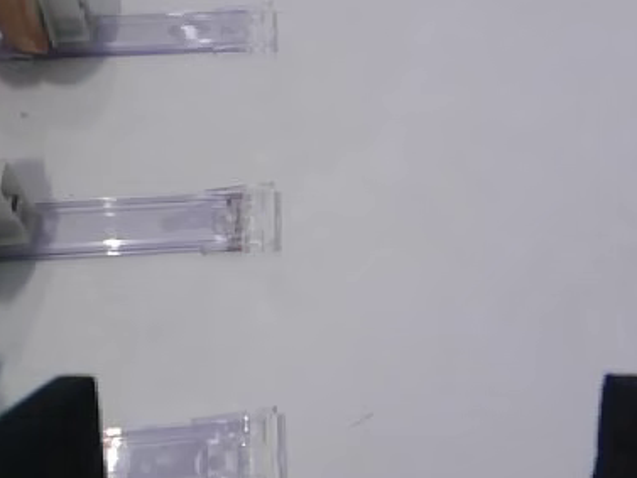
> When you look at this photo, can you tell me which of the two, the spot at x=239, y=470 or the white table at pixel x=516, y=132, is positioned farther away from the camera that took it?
the white table at pixel x=516, y=132
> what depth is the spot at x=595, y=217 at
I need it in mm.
approximately 406 millimetres
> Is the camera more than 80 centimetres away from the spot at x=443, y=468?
no
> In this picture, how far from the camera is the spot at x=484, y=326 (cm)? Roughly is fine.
approximately 37 centimetres
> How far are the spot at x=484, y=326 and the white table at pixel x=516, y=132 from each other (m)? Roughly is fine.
approximately 0.13 metres
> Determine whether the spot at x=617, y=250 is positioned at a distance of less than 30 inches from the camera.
yes
